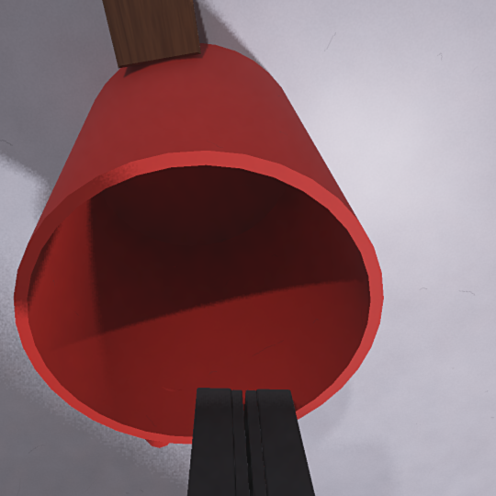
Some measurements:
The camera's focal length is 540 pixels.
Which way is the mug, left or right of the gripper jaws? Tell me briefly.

Left, as far as I can tell.

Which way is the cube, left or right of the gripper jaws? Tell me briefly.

Left, as far as I can tell.

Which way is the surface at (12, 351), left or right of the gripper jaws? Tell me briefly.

Left, as far as I can tell.

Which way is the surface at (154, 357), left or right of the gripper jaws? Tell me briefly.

Left, as far as I can tell.

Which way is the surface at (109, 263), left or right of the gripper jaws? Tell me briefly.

Left, as far as I can tell.

